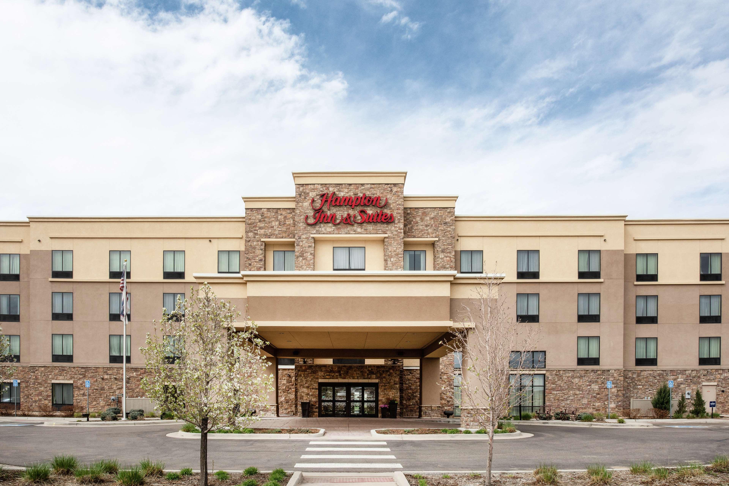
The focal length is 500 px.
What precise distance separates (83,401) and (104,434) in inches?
577

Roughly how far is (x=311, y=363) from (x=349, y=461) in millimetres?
18040

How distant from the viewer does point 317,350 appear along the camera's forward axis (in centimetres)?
3341

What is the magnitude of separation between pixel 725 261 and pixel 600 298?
32.8ft

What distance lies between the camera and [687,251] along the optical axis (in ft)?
121

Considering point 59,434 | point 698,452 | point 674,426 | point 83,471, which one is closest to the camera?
point 83,471

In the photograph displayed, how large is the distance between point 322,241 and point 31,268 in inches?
869

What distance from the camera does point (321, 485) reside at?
508 inches

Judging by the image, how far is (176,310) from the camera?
12.8 metres

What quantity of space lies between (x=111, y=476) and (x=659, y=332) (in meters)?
36.8

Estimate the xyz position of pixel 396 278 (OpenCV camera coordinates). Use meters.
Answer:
(1.41, 1.54, 21.94)

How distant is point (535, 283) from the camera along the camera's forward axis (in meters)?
36.2

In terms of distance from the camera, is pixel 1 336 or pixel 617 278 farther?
pixel 617 278

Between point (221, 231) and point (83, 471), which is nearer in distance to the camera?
point (83, 471)

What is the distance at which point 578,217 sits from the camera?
1435 inches

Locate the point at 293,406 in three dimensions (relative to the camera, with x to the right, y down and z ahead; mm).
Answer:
(-4975, 11538, 35312)

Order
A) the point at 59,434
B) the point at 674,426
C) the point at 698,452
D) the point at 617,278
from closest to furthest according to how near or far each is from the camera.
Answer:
the point at 698,452
the point at 59,434
the point at 674,426
the point at 617,278

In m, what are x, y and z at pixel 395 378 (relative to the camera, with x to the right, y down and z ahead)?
(2.11, 9.26, 34.25)

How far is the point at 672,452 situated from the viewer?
60.2ft

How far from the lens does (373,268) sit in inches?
1371

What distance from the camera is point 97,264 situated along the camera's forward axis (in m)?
37.4

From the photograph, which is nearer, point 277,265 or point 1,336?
point 1,336

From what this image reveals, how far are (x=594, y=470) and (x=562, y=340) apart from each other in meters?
23.7
